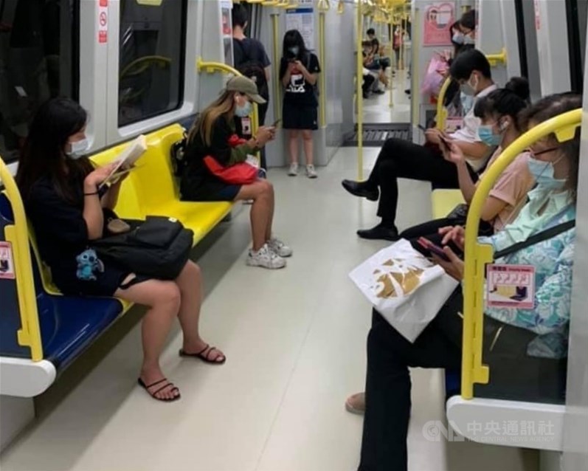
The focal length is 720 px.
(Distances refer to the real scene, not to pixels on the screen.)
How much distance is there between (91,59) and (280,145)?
4331 millimetres

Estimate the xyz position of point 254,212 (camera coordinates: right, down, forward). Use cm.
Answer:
(-27, -15, 486)

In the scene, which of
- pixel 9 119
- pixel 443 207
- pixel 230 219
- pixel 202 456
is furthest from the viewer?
pixel 230 219

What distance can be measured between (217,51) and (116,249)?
10.4 ft

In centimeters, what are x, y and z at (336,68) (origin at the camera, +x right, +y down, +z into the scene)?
(52, -207, 894)

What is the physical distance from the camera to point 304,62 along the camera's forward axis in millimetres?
7508

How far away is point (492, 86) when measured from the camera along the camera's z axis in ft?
14.5

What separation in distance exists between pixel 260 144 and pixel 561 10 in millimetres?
2303

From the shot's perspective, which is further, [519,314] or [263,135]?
[263,135]

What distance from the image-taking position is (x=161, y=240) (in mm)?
3076

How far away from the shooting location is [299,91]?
754 centimetres

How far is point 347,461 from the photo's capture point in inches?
107

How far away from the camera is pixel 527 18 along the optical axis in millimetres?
4839

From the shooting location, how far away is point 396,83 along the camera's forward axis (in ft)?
62.0

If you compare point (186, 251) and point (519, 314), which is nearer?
point (519, 314)

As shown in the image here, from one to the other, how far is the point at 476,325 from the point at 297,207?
14.5 feet

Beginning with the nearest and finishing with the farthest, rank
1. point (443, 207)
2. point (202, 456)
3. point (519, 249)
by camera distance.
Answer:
point (519, 249)
point (202, 456)
point (443, 207)

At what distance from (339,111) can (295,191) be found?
274 cm

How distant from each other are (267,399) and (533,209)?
1485 mm

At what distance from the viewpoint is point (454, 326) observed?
228 centimetres

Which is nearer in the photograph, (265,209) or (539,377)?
(539,377)

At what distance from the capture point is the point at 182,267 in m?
3.20

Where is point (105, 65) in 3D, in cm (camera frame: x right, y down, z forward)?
(-104, -94, 398)
